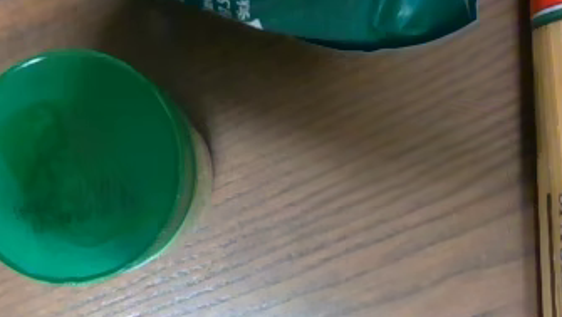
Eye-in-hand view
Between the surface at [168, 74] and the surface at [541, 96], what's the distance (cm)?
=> around 14.0cm
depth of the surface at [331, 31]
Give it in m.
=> around 0.182m
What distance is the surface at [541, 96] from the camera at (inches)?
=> around 8.6in
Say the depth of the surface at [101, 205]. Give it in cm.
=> around 14.0cm
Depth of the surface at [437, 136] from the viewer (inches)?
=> around 9.0in
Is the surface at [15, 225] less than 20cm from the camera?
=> yes
